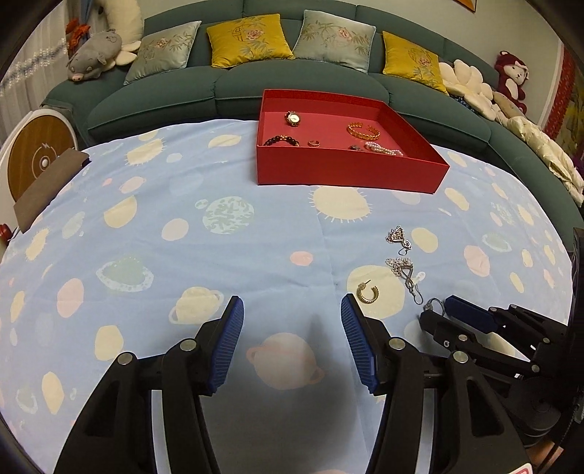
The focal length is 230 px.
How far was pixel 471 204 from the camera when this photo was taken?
26.7cm

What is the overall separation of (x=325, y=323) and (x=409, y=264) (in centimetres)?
10.1

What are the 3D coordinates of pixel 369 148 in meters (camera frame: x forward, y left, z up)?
(0.319, -0.119, 0.151)

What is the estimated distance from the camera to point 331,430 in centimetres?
11.0

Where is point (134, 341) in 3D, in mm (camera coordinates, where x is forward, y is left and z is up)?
(131, 123, -75)

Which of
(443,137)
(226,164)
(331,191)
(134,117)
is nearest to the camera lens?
(331,191)

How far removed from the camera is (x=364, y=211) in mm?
231

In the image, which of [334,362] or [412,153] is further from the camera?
[412,153]

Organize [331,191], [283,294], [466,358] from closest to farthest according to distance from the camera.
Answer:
[466,358]
[283,294]
[331,191]

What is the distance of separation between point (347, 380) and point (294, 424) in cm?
4.8

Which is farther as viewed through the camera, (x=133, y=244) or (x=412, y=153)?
(x=412, y=153)

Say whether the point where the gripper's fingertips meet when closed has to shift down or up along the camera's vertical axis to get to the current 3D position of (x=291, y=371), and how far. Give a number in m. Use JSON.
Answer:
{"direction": "down", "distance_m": 0.050}

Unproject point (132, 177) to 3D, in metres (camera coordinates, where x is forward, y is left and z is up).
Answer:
(0.249, 0.227, 0.096)

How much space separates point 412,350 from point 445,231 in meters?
0.215

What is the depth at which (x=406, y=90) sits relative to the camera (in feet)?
2.465

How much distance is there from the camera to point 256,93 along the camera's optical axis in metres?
0.699

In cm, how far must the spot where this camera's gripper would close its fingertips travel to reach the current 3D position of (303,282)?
4.8

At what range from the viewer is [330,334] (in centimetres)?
15.3

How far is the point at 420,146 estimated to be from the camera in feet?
0.927

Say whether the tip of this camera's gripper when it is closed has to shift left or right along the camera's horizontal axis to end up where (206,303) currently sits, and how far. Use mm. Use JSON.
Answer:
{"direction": "left", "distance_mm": 66}

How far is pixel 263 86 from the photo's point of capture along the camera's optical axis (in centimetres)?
69.2

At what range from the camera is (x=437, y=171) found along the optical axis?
23.4 centimetres

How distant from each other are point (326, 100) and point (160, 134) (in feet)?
1.033

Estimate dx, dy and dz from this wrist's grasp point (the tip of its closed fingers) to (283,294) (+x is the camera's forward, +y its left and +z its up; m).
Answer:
(0.040, 0.008, -0.003)

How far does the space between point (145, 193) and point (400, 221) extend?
0.301 m

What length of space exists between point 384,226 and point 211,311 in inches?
7.14

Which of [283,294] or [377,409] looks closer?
[377,409]
